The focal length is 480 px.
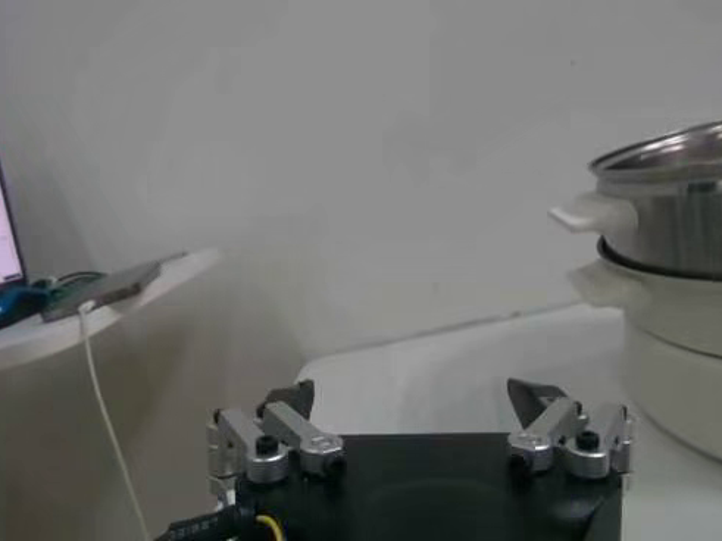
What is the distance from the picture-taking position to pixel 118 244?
2.600 ft

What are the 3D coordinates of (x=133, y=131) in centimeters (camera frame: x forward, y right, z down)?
(74.2, -34.1, -20.8)

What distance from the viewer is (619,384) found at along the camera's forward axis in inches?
18.20

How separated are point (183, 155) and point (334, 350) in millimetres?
375

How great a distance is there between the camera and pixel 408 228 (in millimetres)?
702

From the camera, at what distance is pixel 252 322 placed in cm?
78.3

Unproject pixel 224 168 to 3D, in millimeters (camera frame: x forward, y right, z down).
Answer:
(730, -202, -151)

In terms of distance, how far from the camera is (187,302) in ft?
2.61

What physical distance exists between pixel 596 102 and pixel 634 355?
37.9 cm

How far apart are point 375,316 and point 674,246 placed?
48.8 cm

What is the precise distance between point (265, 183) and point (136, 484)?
0.62 metres

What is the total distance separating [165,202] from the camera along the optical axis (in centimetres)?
76.0

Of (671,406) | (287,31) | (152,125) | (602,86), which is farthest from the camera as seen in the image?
(152,125)

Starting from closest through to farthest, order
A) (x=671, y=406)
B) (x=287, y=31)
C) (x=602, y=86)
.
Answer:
(x=671, y=406) → (x=602, y=86) → (x=287, y=31)

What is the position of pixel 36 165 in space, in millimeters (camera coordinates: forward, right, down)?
(786, -511, -166)

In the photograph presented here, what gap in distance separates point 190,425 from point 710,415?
2.555 ft

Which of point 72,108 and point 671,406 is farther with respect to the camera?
point 72,108

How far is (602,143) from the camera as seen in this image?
2.057 ft

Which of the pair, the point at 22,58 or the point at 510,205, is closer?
the point at 510,205

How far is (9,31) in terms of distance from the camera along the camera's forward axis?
2.423 ft

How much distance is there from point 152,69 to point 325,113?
26.4 centimetres

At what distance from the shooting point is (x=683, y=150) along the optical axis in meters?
0.46

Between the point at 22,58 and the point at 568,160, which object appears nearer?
the point at 568,160
